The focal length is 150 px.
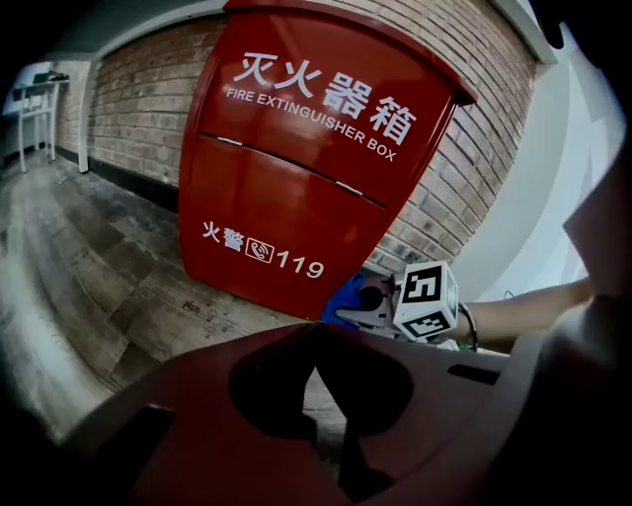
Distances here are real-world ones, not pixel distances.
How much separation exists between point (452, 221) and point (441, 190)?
0.438 ft

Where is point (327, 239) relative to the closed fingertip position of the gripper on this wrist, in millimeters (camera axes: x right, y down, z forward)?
(11, -72, 117)

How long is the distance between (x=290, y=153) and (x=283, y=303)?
0.941ft

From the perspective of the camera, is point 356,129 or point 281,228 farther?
point 281,228

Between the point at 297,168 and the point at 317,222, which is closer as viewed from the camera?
the point at 297,168

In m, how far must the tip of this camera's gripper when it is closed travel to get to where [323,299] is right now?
0.199

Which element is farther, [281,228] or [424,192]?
[424,192]

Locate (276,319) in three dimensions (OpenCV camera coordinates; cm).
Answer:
(-9.0, 16.2, 33.3)

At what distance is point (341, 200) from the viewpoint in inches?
7.63

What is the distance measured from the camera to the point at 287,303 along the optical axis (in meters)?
0.319

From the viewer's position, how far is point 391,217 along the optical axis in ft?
0.663

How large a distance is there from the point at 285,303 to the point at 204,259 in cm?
19.6

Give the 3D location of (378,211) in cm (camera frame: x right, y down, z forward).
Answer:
(9.0, -5.7, 19.9)

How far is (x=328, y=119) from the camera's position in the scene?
0.137 metres

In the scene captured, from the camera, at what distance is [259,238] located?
0.762 ft

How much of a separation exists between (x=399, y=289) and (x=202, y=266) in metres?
0.377

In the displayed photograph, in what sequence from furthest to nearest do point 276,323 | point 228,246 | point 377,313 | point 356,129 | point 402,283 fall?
point 276,323 > point 228,246 > point 377,313 > point 402,283 > point 356,129

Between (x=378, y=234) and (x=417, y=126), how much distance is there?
0.156 metres

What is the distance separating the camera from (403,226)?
44.0cm

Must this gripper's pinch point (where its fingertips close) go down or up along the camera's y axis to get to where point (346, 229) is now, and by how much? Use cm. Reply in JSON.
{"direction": "up", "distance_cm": 8.6}

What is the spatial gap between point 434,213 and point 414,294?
0.396 metres

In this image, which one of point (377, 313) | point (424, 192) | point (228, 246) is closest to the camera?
point (377, 313)

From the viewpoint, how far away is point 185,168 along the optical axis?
171 mm

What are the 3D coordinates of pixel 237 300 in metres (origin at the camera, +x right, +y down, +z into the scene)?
(-0.186, 0.118, 0.327)

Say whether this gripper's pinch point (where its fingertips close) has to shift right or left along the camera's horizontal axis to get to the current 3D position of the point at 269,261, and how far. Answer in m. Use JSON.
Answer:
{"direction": "left", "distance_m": 0.088}

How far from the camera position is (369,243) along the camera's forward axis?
227 millimetres

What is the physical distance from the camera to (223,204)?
203 mm
